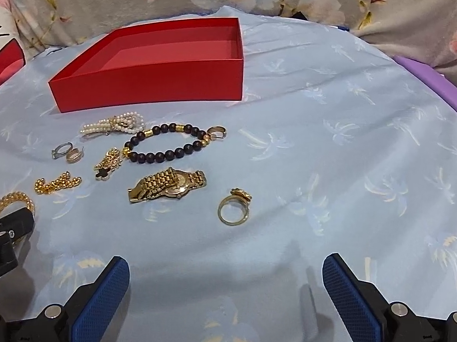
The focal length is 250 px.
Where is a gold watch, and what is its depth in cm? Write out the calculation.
Pixel: (167, 184)
Endpoints: (134, 187), (206, 180)
Span in pixels = sqrt((206 - 134)^2 + (187 - 180)^2) = 72 px
True span: about 5.3 cm
Depth = focal length * true span / span in pixels = 250 * 5.3 / 72 = 18.4 cm
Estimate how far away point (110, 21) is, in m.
0.47
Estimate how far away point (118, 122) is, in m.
0.22
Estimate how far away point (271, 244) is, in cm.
14.5
